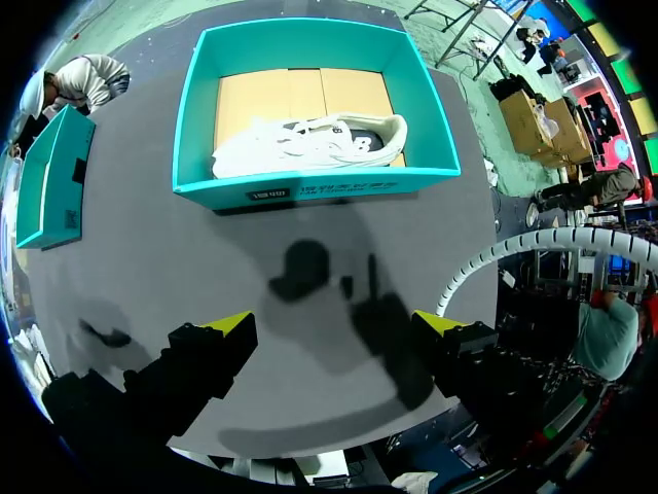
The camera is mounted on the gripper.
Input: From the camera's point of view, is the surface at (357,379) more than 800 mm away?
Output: no
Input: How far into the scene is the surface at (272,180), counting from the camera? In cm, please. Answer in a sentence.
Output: The surface at (272,180) lies at roughly 21.7 cm from the camera.
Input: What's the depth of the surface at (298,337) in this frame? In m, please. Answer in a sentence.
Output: Along the camera's viewing axis, the surface at (298,337) is 0.347 m out.
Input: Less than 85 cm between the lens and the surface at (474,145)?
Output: yes
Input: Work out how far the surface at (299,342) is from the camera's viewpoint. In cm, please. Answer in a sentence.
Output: In camera coordinates, the surface at (299,342) has a depth of 34.7 cm.
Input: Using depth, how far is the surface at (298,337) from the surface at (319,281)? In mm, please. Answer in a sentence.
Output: The surface at (298,337) and the surface at (319,281) sit about 107 mm from each other.
